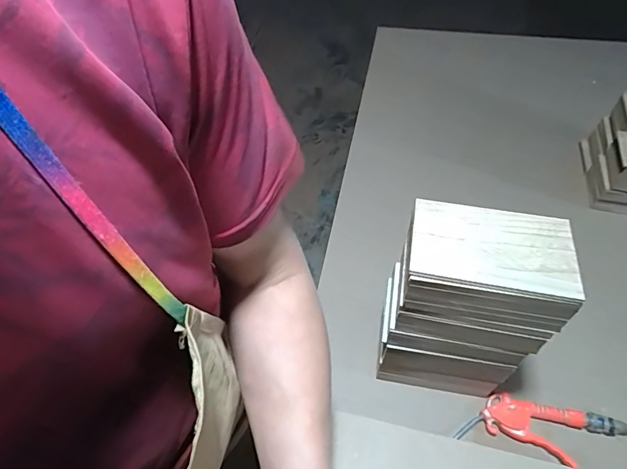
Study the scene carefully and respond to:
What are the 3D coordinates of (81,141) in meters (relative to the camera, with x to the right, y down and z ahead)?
(-0.090, -0.036, 0.159)

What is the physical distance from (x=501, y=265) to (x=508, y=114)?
0.951m

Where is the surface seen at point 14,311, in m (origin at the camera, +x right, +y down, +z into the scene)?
(-0.116, 0.030, 0.158)

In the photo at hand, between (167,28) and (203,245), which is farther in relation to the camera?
(203,245)

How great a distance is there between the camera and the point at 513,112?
47.13 inches

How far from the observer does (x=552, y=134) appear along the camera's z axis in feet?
3.819

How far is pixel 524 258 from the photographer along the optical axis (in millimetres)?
419

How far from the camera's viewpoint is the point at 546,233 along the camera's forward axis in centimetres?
43.7

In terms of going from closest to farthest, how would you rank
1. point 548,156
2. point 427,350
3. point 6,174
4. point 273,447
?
point 6,174
point 273,447
point 427,350
point 548,156

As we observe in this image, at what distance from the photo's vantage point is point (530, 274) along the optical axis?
0.407m

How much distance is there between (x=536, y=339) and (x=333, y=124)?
183.9cm

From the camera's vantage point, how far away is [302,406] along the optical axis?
1.095ft

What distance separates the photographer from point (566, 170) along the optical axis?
1158 mm

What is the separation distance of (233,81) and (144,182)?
75mm

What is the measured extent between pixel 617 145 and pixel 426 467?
75.5cm

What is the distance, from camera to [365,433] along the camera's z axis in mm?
473

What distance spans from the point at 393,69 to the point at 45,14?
1342 mm

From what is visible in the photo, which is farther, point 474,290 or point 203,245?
point 474,290

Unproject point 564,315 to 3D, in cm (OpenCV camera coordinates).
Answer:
(24.8, 8.0, 41.5)

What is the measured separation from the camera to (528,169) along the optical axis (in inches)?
47.94

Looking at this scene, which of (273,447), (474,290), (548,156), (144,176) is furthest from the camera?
(548,156)

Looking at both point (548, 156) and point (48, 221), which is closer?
point (48, 221)

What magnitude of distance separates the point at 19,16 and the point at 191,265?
0.145 meters
